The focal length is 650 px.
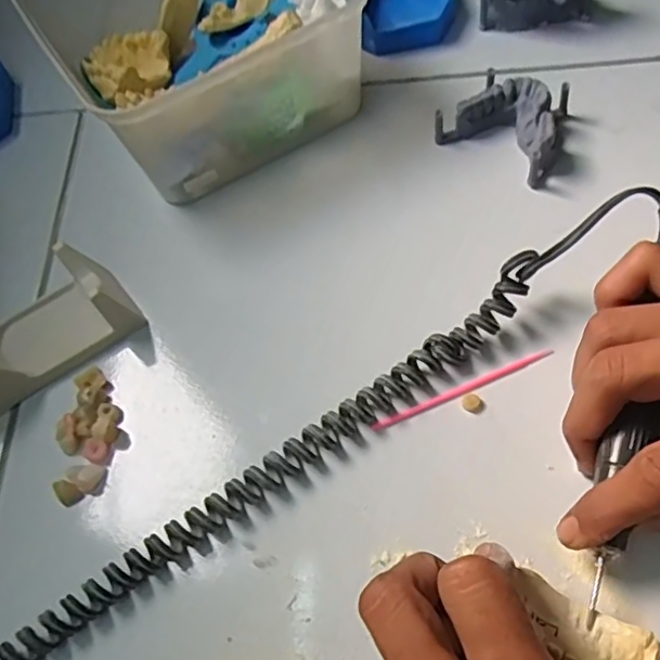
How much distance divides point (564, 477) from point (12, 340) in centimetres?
28.4

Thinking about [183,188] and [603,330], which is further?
[183,188]

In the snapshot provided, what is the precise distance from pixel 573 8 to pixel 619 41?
0.037 m

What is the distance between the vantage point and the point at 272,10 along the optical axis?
1.461ft

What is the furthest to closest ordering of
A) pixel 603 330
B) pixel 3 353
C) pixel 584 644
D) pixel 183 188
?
pixel 183 188 > pixel 3 353 > pixel 603 330 > pixel 584 644

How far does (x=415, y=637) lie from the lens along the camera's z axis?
7.92 inches

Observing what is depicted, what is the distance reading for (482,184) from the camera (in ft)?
1.266

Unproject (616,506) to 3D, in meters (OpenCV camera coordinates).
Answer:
(0.106, 0.065, 0.223)

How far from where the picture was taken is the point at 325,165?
0.410 meters

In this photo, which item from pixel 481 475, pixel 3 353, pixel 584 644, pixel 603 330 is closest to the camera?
pixel 584 644

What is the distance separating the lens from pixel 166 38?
0.445 metres

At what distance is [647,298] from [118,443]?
257 millimetres

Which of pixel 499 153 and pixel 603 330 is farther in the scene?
pixel 499 153

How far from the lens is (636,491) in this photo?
219 mm

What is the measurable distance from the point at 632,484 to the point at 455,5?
1.200 feet

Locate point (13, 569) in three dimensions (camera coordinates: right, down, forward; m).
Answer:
(-0.137, 0.106, 0.297)

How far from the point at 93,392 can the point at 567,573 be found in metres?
0.240

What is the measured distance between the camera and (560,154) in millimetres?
380

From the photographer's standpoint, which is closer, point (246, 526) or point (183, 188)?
point (246, 526)

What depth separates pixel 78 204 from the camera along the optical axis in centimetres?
42.0

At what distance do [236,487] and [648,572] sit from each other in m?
0.183

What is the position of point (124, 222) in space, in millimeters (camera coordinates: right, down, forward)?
(-115, -59, 411)

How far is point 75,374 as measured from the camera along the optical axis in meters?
0.352
